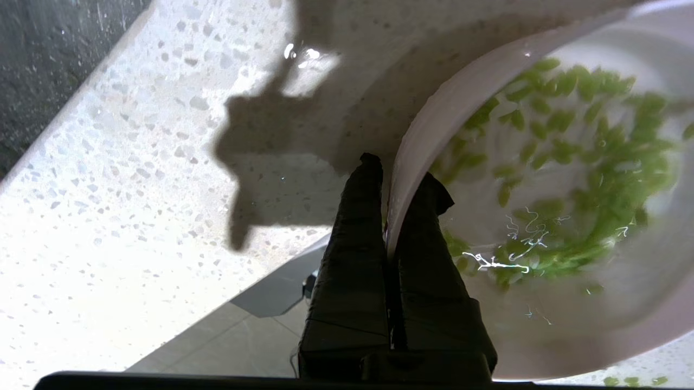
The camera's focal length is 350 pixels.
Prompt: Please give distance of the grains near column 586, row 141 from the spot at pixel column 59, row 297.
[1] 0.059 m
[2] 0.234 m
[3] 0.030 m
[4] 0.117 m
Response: 2

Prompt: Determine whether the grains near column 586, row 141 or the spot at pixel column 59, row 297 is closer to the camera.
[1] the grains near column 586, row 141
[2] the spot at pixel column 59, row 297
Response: 1

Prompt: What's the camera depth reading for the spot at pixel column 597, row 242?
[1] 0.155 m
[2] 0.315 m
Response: 1

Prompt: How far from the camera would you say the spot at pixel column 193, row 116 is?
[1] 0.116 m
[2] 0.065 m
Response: 1

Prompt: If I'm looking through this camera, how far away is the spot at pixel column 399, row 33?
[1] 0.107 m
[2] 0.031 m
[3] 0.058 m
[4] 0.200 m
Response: 1

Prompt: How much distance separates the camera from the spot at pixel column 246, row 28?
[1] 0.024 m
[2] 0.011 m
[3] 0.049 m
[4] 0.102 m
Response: 4

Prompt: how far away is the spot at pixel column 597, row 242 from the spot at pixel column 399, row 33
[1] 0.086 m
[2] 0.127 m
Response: 2

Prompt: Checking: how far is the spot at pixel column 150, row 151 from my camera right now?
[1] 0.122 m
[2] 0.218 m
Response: 1

